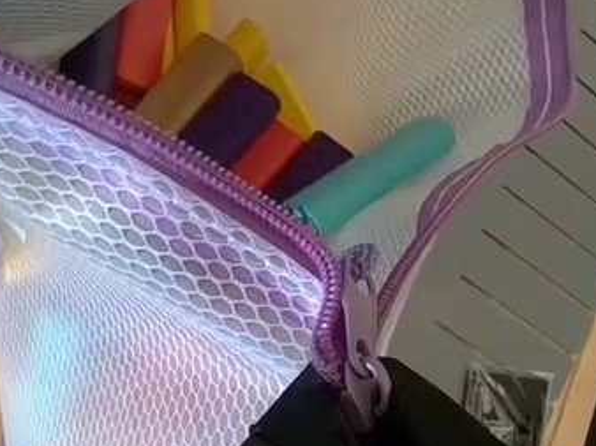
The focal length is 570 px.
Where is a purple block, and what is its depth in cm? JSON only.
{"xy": [231, 120], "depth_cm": 27.9}
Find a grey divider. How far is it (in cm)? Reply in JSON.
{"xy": [508, 288], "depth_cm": 34.8}
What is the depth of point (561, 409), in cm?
35.2
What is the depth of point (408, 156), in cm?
28.9
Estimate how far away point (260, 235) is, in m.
0.114
